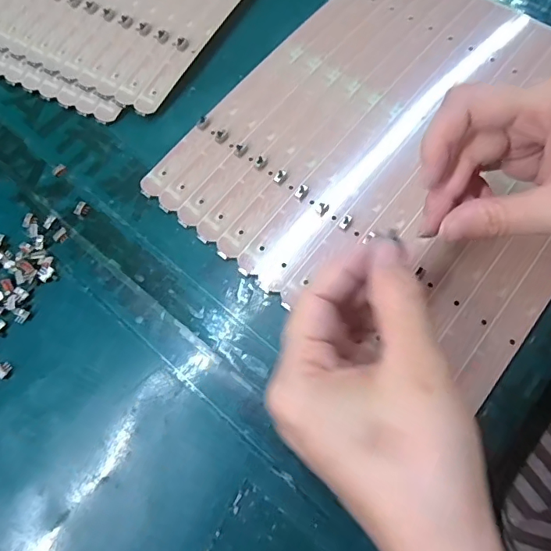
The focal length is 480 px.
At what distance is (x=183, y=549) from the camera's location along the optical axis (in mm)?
252

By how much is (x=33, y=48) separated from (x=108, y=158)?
120mm

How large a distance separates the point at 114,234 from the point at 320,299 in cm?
16.9

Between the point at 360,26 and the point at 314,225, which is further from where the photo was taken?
the point at 360,26

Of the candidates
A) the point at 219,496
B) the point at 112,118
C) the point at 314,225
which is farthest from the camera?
the point at 112,118

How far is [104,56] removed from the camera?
0.35 meters

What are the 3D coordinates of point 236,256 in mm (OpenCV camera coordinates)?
(-24, -13, 297)

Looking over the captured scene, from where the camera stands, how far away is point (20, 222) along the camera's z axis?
31.7 cm

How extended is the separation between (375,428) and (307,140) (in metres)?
0.20

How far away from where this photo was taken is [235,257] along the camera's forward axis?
0.975ft

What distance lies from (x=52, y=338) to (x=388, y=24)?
1.048 ft

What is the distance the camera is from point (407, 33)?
344 millimetres

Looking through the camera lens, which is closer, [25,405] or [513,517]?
[25,405]

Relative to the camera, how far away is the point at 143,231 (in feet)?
1.02

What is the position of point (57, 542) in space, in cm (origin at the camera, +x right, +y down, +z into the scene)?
(-10.8, 13.1, 25.6)

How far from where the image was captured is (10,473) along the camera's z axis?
26.8 cm

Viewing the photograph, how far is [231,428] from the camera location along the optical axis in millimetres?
268

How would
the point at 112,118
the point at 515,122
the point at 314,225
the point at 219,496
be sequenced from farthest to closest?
the point at 112,118
the point at 314,225
the point at 219,496
the point at 515,122

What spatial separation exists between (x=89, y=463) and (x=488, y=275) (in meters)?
0.24

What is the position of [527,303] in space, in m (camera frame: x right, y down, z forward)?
(0.141, 0.015, 0.271)

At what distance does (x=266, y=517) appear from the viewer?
0.25m

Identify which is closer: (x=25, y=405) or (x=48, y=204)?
(x=25, y=405)

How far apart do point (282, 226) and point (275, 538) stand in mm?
167
